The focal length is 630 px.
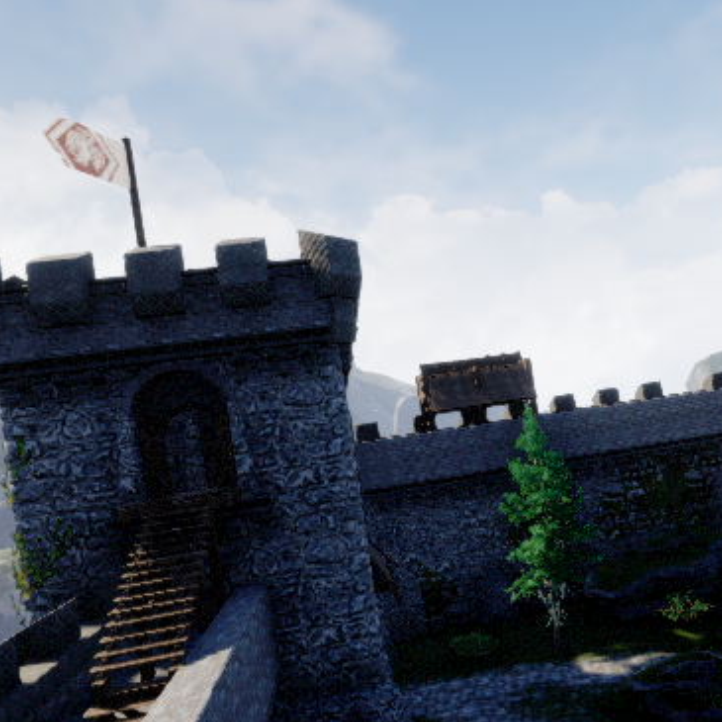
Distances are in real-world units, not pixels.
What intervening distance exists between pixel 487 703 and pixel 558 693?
272 centimetres

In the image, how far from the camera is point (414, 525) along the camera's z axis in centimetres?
3364

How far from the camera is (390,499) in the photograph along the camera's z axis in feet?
111

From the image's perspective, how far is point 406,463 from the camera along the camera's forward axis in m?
33.5

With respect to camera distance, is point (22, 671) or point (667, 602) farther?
point (667, 602)

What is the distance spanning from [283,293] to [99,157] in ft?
21.3

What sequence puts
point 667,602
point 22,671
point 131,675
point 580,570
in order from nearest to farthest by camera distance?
1. point 22,671
2. point 131,675
3. point 667,602
4. point 580,570

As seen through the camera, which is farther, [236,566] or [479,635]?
[479,635]

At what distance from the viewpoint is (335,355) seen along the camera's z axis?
2052 centimetres

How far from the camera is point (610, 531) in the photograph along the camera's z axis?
33.8m

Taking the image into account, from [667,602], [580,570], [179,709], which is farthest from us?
[580,570]

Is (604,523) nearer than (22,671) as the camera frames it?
No

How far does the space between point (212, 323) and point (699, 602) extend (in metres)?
23.3

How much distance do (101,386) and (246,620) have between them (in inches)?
338

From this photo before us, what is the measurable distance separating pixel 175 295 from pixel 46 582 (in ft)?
29.8

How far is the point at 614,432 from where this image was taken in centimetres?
3391

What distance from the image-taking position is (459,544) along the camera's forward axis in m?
33.6

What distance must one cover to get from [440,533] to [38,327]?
2189cm

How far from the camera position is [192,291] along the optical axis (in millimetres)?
20089

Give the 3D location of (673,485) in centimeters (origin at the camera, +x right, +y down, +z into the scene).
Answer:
(1819, 728, 3411)

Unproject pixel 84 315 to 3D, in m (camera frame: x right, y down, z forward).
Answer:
(-7.68, -1.18, 19.59)

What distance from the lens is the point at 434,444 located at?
33685 millimetres

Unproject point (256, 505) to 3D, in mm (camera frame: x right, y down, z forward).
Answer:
(-3042, 4421, 19472)
